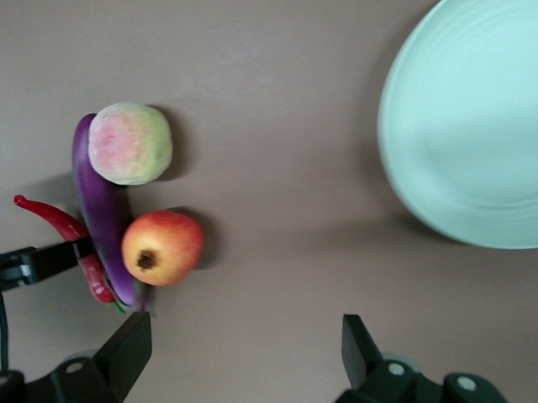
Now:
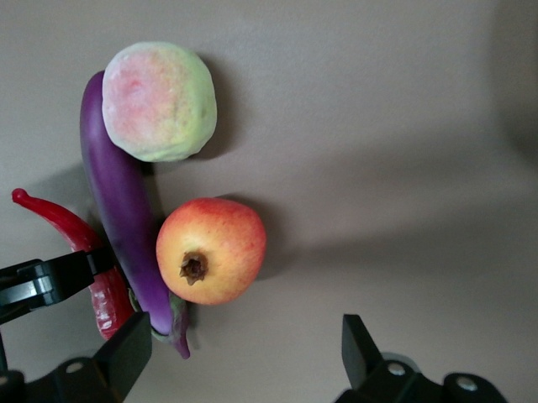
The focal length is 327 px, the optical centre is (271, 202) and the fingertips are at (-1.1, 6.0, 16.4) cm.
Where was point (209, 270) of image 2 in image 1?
[156, 263]
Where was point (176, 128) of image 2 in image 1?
[139, 167]
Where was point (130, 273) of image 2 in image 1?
[105, 259]
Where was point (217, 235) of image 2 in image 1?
[163, 240]
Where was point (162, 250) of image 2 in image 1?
[125, 246]
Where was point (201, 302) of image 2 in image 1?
[151, 284]
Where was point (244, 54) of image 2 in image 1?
[194, 110]
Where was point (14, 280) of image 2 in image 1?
[9, 263]
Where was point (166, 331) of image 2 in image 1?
[130, 302]
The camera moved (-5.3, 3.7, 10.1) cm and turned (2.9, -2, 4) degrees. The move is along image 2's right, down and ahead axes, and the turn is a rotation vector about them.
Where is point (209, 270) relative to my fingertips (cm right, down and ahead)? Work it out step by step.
Match in image 1: (156, 263)
Lens distortion: small
With the camera's turn undone = (156, 263) rotated by (-2.9, 2, -4) degrees = (173, 287)
Disparity in x = 173 − 209 = -36 px
Pixels from centre = 173 − 271 = -98 px
Depth = (focal length × move right − pixels from centre × move ahead) / disparity = (327 × (-5.3) − (-98) × 10.1) / (-36) = (-1733.1 − (-989.8)) / (-36) = -743.3 / (-36) = 20.6 cm
Right of the camera = (x − centre x) × depth / focal length = (209 − 271) × 20.6 / 327 = -3.9 cm
Down from the camera = (y − centre y) × depth / focal length = (270 − 202) × 20.6 / 327 = 4.3 cm
Offset = (right, down, depth) − fingertips = (-3.9, 4.3, 20.6) − (-1.1, 6.0, 16.4) = (-2.8, -1.7, 4.2) cm
Between the fingers? no
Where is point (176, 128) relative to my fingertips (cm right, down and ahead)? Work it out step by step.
Match in image 1: (139, 167)
Lens distortion: small
With the camera's turn undone = (139, 167) rotated by (-2.9, 2, -4) degrees = (151, 193)
Disparity in y = 193 − 128 = 65 px
Pixels from centre = 193 − 202 = -9 px
Depth = (focal length × move down − pixels from centre × move ahead) / disparity = (327 × 3.7 − (-9) × 10.1) / 65 = (1209.9 − (-90.9)) / 65 = 1300.8 / 65 = 20.0 cm
Right of the camera = (x − centre x) × depth / focal length = (176 − 271) × 20.0 / 327 = -5.8 cm
Down from the camera = (y − centre y) × depth / focal length = (128 − 202) × 20.0 / 327 = -4.5 cm
Offset = (right, down, depth) − fingertips = (-5.8, -4.5, 20.0) − (-1.1, 6.0, 16.4) = (-4.7, -10.5, 3.6) cm
Between the fingers? no
